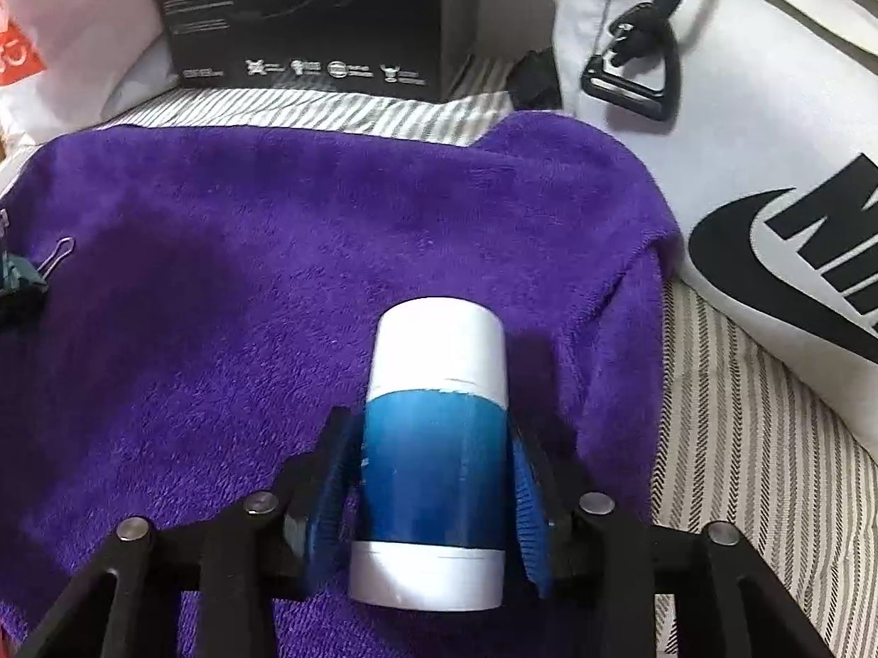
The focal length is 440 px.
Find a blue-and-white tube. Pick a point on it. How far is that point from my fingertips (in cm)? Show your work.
Where the fingertips would meet: at (432, 429), depth ≈ 12.9 cm
Blue-and-white tube: at (429, 541), depth ≈ 7.9 cm
Ahead = object depth - fingertip depth = 7.9 - 12.9 = -5.0 cm
Right of the fingertips ≈ -0.1 cm
Down from the fingertips ≈ 1.0 cm
Distance = √(ahead² + right² + down²) = √((-5.0)² + (-0.1)² + 1.0²) = 5.1 cm
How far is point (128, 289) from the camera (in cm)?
15.8
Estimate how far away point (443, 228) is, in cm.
15.9
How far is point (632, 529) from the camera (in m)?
0.066
